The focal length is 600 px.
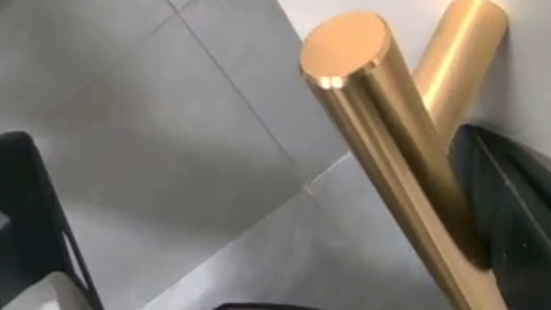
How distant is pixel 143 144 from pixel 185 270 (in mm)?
309

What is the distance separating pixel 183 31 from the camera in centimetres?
66.8

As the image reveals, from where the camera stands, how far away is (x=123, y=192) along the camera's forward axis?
0.807m

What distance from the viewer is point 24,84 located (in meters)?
0.633

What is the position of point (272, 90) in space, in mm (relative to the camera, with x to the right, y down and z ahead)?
(-6, -84, 787)

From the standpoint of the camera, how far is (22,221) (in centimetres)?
52.4

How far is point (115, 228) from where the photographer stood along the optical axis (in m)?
0.853

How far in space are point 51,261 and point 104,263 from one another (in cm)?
41.9

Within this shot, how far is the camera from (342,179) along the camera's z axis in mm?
913

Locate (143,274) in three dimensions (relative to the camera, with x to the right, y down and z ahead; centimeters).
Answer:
(-21.6, 19.5, 95.3)

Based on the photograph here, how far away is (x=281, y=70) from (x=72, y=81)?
0.263 m

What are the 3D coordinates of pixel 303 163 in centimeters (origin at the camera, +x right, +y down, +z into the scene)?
(3.8, 1.2, 90.8)

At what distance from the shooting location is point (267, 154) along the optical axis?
2.840 ft

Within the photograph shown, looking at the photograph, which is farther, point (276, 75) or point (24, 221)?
point (276, 75)

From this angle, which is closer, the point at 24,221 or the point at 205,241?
the point at 24,221

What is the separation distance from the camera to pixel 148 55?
67.0 centimetres

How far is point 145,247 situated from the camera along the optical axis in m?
0.903

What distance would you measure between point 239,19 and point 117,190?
29.3 cm

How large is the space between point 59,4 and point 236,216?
1.503 feet

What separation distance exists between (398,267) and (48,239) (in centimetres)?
46.9
